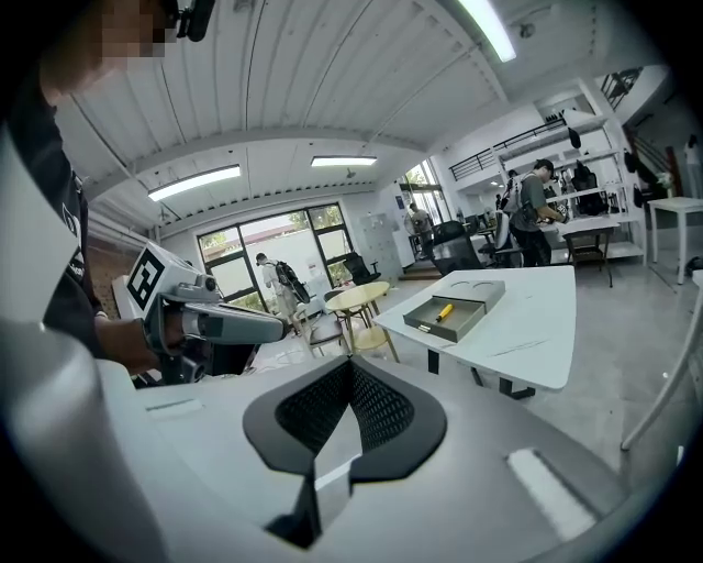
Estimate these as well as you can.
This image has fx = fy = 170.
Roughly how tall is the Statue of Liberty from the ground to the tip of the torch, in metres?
About 93 metres

Need the closer of the box at (x=454, y=309) and the point at (x=302, y=257) to the camera.
the box at (x=454, y=309)

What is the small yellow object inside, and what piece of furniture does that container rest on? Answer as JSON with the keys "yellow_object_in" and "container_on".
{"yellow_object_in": "shallow open box", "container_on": "white table"}

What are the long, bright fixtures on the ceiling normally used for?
Lighting the room

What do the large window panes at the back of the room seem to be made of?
Glass

What distance is the point at (x=343, y=229) from the camera at?
14.5 feet

Measured from the camera, is the point at (x=409, y=328) farther than the point at (x=408, y=272)? (yes/no)
no

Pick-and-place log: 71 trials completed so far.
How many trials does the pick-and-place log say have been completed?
The log says 71 trials have been completed.

